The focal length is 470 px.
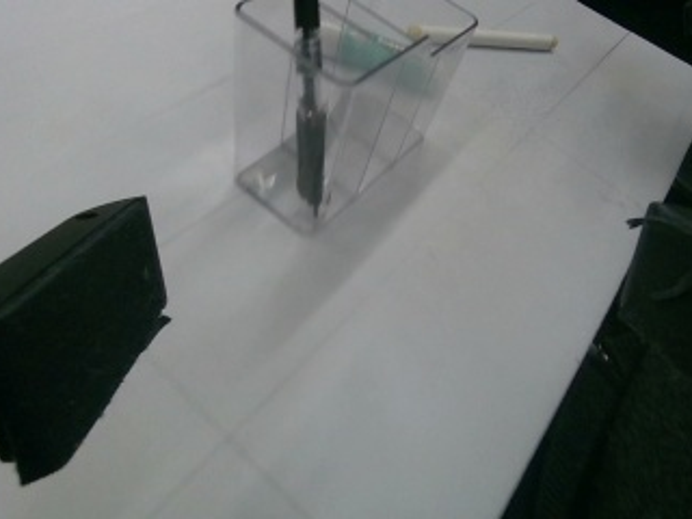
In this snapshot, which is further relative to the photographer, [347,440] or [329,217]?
[329,217]

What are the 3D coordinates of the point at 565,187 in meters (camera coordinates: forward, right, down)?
(0.328, 0.156, -0.052)

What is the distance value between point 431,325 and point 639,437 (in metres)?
0.119

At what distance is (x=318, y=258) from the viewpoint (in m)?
0.252

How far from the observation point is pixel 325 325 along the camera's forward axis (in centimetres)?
23.2

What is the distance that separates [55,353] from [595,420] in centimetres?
26.0

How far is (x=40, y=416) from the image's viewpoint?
0.202ft

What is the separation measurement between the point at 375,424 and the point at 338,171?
12.0 centimetres

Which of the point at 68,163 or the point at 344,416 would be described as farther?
the point at 68,163

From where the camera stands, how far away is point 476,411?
8.79 inches

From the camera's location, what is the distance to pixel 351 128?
0.206m

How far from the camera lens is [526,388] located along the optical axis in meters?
0.235

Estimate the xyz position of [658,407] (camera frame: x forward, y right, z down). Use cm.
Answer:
(23.5, 16.1, 7.6)

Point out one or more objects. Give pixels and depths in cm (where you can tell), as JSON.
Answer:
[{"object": "clear organizer", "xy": [336, 120]}, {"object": "pen", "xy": [308, 111], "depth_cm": 19.8}]

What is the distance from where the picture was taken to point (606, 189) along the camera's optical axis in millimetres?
337

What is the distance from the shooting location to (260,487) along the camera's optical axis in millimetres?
187

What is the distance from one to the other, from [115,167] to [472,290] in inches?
8.15

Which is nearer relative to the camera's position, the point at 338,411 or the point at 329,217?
the point at 338,411
